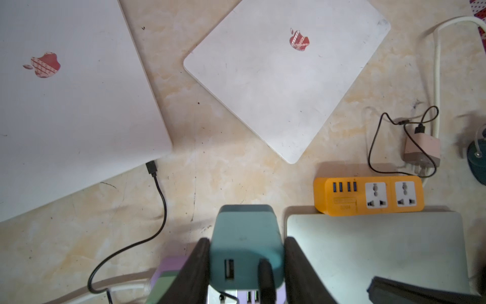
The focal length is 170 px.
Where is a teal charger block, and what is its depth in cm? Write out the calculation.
Position in the image: (247, 239)
Edges: (209, 248), (283, 247)
Size in pixels = √((283 − 209)² + (248 − 247)²) = 74 px
True size ≈ 3.8 cm
Distance from the camera = focal length × true size / size in pixels = 170 × 3.8 / 74 = 8.7 cm
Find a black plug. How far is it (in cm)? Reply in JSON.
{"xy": [150, 165], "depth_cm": 22.5}
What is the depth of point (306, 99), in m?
0.262
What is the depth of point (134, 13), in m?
0.253
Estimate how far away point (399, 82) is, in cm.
30.9
